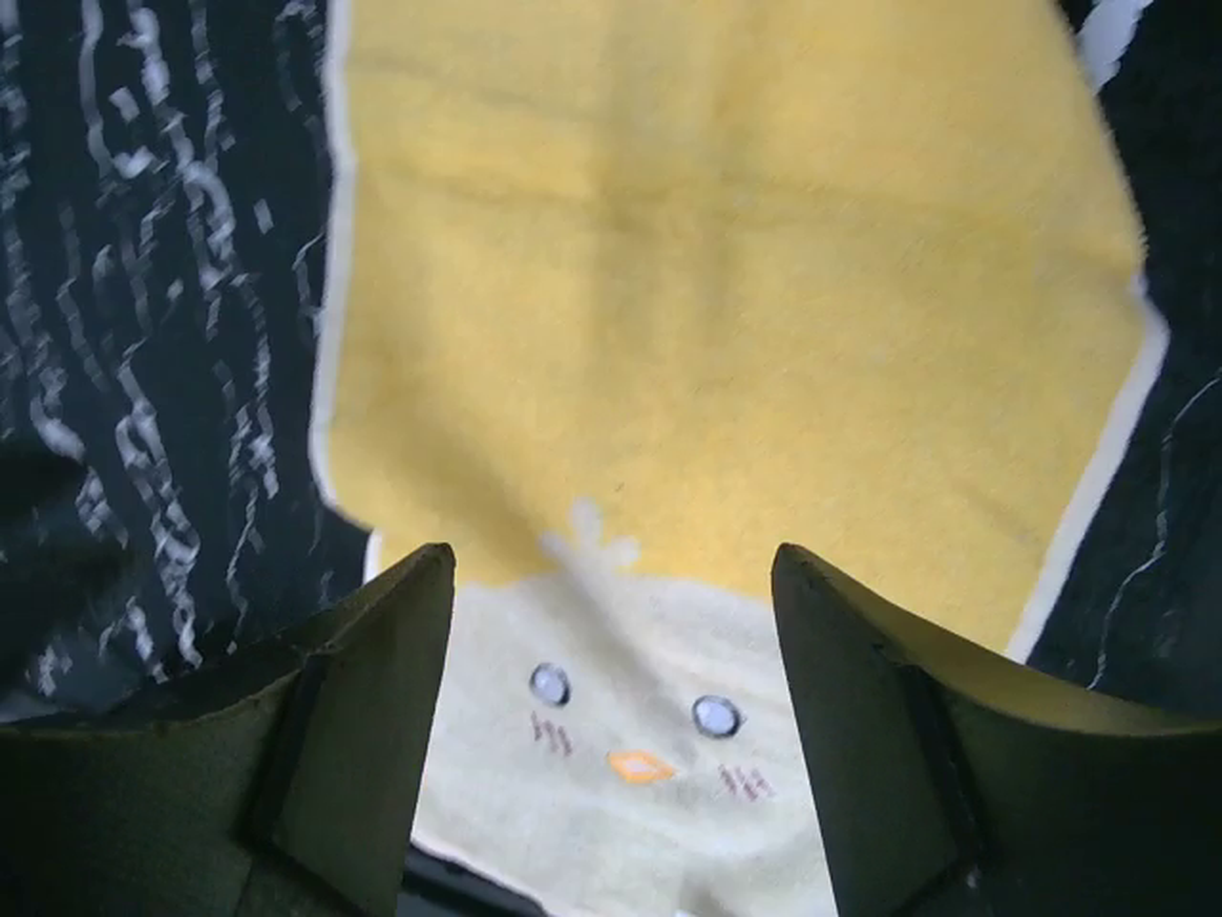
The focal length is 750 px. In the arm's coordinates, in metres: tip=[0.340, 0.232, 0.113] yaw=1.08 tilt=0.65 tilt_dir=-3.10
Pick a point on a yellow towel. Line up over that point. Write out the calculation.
Yellow towel: at (707, 281)
Going straight down, the gripper lands at: (728, 432)
Offset right in the picture ≈ -0.008 m
Offset up in the picture ≈ 0.047 m
Picture right, in the arm's axes = (cos(yaw), sin(yaw)) = (cos(1.08), sin(1.08)) = (0.471, 0.882)
Picture up, in the arm's axes = (-sin(yaw), cos(yaw)) = (-0.882, 0.471)
Move = offset right × picture right + offset up × picture up = -0.008 × (0.471, 0.882) + 0.047 × (-0.882, 0.471) = (-0.045, 0.015) m
New position = tip + move = (0.340, 0.232) + (-0.045, 0.015) = (0.295, 0.247) m
Length of the move = √((-0.045)² + 0.015²) = 0.047 m
Lined up before moving (within 0.02 m)? 0.047 ≥ 0.02, so no
